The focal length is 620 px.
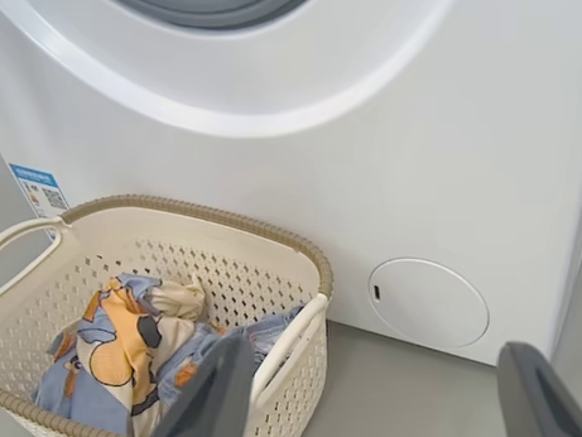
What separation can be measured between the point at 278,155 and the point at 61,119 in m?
0.223

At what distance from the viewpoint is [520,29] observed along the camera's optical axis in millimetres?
328

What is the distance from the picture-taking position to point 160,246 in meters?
0.605

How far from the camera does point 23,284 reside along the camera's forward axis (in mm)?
552

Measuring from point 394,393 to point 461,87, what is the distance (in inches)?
11.07

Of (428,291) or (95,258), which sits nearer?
(428,291)

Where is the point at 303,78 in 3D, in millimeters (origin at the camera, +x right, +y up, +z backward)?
(9, 95, -442)

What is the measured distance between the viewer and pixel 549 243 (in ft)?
1.321

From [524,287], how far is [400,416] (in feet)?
0.520

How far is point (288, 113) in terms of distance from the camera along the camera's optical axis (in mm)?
467

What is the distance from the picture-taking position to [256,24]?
44.2 cm

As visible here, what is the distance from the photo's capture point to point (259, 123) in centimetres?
48.0

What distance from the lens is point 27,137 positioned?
63.1 cm

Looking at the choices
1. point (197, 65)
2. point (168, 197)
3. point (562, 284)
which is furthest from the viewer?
point (168, 197)

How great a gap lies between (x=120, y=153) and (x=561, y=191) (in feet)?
1.223

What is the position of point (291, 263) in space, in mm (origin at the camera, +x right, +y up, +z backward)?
(1, -38, -526)

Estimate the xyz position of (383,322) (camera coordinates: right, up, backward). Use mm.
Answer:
(81, -91, -545)

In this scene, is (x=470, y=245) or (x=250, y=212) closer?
(x=470, y=245)

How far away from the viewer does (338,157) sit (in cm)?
44.8

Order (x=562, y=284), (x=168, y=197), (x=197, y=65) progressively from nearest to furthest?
(x=562, y=284)
(x=197, y=65)
(x=168, y=197)

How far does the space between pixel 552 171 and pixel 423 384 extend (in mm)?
242

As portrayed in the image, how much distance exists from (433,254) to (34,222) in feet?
1.110

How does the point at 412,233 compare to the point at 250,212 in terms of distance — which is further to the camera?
the point at 250,212
